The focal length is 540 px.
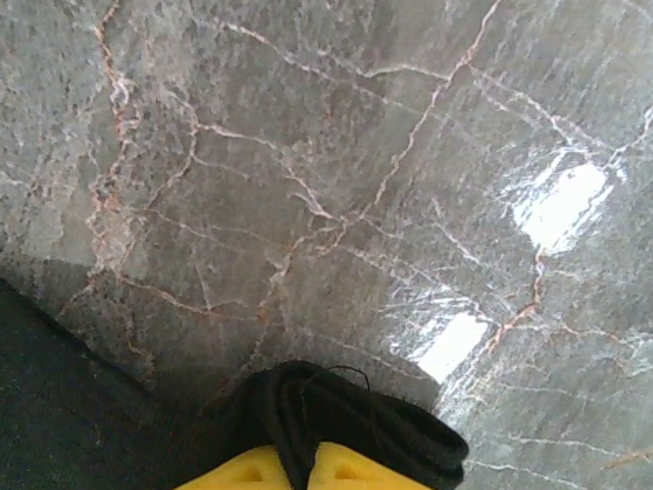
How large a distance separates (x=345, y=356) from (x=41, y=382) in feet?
0.179

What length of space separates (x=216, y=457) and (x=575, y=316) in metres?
0.071

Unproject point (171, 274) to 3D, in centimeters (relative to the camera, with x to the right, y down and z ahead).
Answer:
(-2.7, 0.5, 9.1)

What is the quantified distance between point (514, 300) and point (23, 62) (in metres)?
0.089

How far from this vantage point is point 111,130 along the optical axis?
0.083m

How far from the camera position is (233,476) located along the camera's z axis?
7.7 centimetres

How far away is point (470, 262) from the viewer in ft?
0.307

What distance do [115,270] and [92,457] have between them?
3.7cm

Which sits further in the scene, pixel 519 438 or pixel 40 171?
pixel 519 438

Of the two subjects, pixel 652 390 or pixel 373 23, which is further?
pixel 652 390

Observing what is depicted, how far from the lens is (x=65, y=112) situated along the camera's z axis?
0.267 ft

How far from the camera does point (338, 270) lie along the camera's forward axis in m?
0.093

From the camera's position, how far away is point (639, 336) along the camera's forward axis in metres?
0.101

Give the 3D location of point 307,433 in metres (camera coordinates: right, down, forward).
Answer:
(-0.003, 0.033, 0.091)

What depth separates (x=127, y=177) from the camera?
0.279 feet

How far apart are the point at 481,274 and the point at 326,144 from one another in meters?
0.035

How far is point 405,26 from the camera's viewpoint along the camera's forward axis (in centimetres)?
8.1

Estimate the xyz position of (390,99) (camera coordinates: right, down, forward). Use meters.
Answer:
(0.010, -0.022, 0.084)

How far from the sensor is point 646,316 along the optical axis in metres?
0.100
